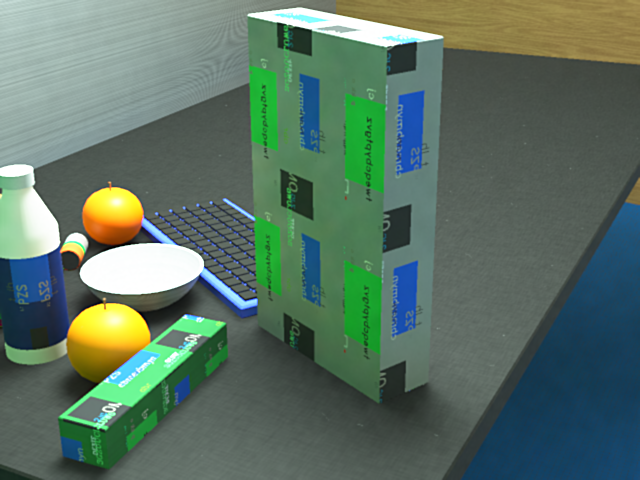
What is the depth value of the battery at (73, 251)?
About 106.4 cm.
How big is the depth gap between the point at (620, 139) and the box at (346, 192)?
The gap is 77.2 cm.
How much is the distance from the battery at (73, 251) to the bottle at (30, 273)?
The distance is about 22.1 cm.
